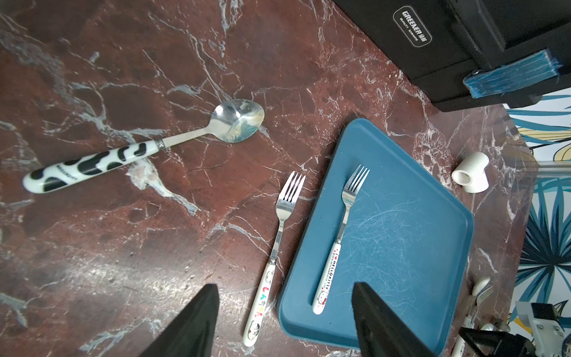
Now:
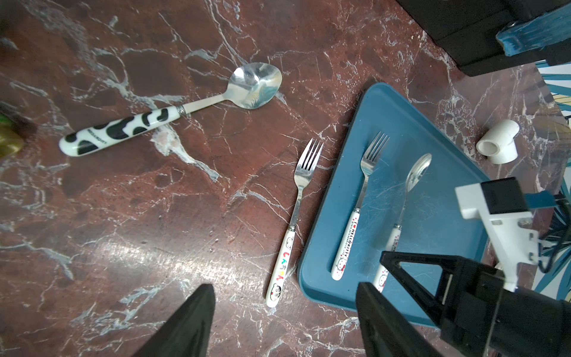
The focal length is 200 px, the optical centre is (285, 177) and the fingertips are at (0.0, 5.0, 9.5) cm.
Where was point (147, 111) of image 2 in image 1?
[124, 146]
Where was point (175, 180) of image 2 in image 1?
[150, 215]
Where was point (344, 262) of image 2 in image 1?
[325, 295]
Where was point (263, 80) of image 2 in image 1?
[244, 116]
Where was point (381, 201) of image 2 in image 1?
[362, 231]
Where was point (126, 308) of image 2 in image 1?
[87, 356]
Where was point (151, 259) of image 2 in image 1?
[119, 299]
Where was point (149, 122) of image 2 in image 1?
[125, 156]
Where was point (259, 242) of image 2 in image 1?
[238, 276]
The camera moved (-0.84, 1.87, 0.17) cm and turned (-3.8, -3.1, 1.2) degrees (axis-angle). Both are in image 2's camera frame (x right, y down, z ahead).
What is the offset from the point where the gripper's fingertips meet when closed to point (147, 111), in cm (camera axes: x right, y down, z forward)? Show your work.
Match in image 1: (124, 146)
Lens distortion: small, but non-square pixels can throw off triangulation
Depth by eye ~ 17.0 cm
Right of the camera ~ -11.7 cm
Down from the camera ~ -5.3 cm
From the fingertips = (right, down, depth) - fingertips = (-11.7, -5.3, 17.0) - (0.0, 5.0, 9.5) = (-11.7, -10.3, 7.5) cm
If I closed now, would that point be between the fingertips? no
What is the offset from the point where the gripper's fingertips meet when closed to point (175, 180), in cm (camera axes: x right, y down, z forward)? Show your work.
Match in image 1: (150, 215)
Lens distortion: small, but non-square pixels can throw off triangulation
Depth by eye ~ 18.3 cm
Right of the camera = (x - centre x) * depth / focal length = (175 - 285) * 18.3 / 200 = -10.1 cm
Down from the camera = (y - centre y) * depth / focal length = (180 - 177) * 18.3 / 200 = 0.3 cm
From the fingertips = (right, down, depth) - fingertips = (-10.1, 0.3, 18.3) - (0.0, 5.0, 9.5) = (-10.1, -4.7, 8.8) cm
If I closed now, would that point be between the fingertips? no
